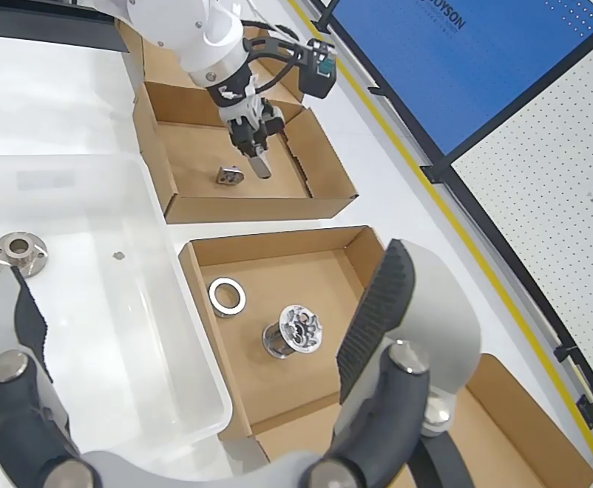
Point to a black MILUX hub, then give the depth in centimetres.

Not in frame

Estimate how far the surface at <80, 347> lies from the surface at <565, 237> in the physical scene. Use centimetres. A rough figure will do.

105

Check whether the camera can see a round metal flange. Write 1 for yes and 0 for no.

1

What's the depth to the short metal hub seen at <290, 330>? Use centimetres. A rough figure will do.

40

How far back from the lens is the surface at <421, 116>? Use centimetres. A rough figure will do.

114

